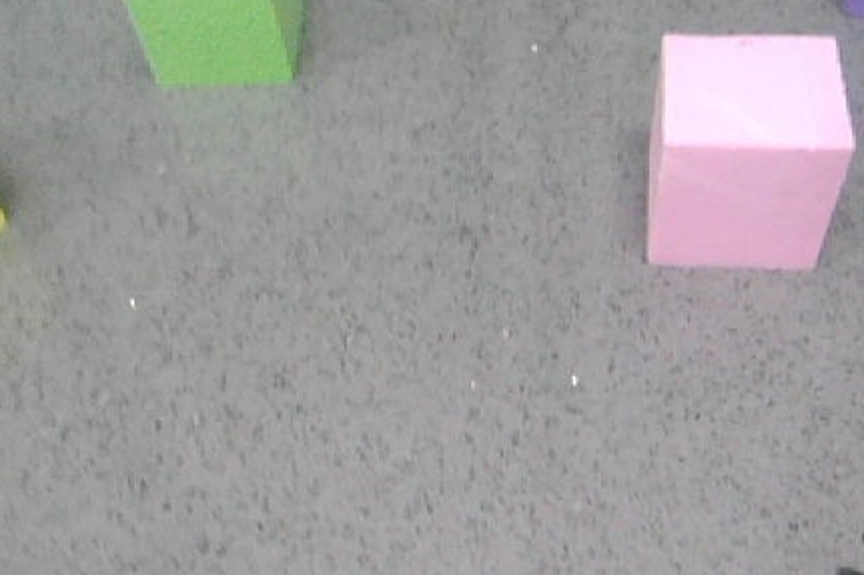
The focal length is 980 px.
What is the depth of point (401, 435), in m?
0.334
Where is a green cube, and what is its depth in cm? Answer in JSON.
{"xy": [217, 33], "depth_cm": 42.0}
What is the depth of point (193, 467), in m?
0.329
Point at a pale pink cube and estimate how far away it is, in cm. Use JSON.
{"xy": [750, 151], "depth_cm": 32.5}
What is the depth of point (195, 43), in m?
0.423
